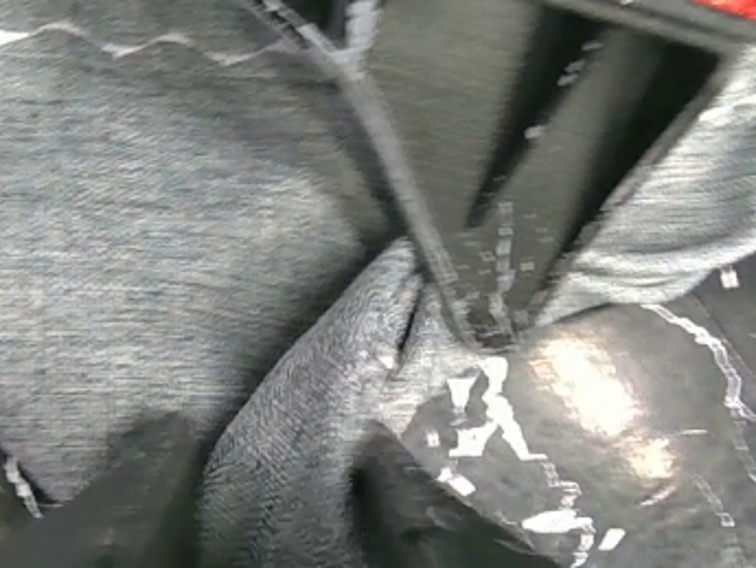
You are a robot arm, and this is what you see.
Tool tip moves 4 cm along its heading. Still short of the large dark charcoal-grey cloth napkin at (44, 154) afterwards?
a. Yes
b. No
a.
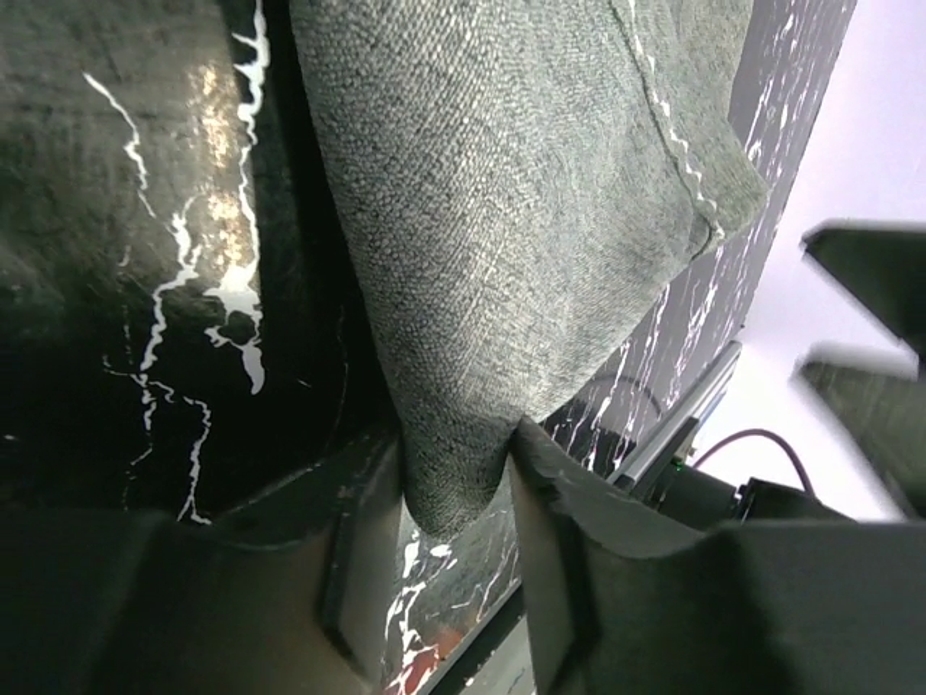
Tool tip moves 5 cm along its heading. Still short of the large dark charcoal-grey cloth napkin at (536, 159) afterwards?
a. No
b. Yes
a.
